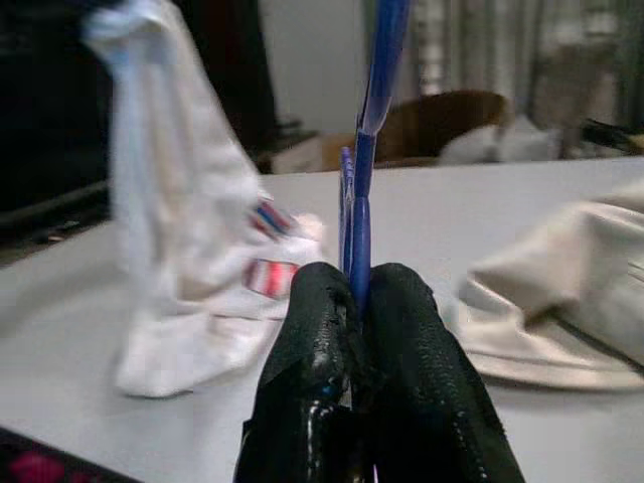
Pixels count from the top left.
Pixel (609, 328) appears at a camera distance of 0.248 m.
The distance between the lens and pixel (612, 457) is 0.201 m.
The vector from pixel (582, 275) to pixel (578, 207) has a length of 0.048 m.
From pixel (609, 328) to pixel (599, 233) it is 0.059 m.
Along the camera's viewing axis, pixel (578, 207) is 0.276 m out.
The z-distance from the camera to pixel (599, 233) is 0.262 m.
